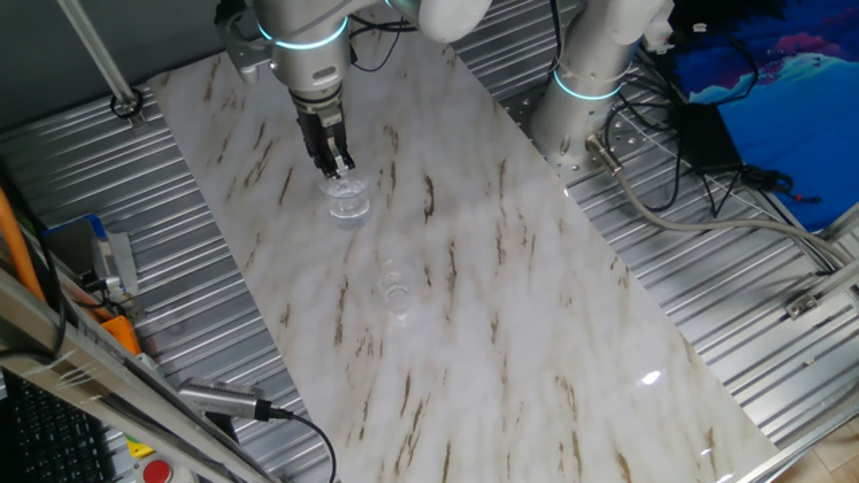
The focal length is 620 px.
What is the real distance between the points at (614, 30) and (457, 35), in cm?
38.6
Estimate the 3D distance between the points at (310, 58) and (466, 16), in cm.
18.3
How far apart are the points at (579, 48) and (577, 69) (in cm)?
3.9
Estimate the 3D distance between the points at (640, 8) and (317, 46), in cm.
49.8
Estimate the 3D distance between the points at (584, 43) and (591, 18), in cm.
4.7
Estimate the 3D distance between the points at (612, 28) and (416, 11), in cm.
42.8
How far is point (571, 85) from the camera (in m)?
1.072
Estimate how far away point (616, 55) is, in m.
0.994
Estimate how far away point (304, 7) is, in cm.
63.6
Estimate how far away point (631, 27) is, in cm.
94.0
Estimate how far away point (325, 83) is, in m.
0.741
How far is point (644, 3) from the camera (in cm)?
89.8
